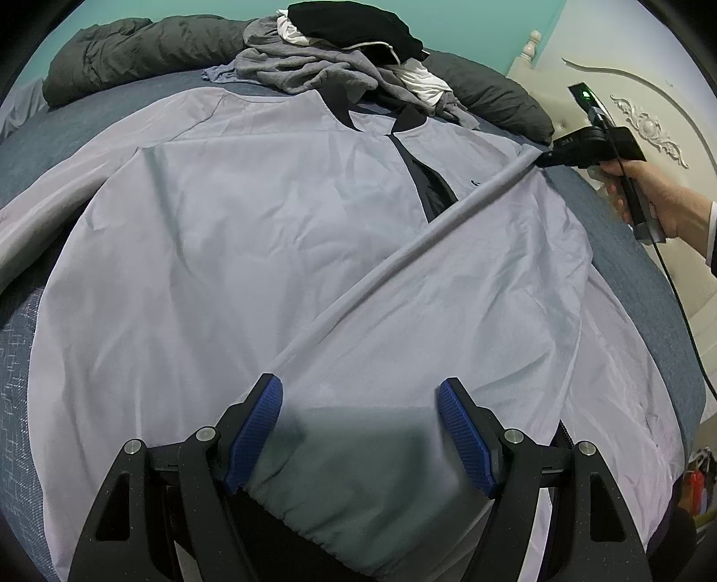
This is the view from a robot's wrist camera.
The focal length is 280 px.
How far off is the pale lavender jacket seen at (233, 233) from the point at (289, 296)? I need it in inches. 2 in
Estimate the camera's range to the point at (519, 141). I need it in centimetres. 69 cm
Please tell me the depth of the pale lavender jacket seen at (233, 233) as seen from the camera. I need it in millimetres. 133 mm
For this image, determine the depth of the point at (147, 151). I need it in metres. 0.11 m
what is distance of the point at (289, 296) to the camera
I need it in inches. 5 in
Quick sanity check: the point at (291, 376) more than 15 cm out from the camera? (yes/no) no
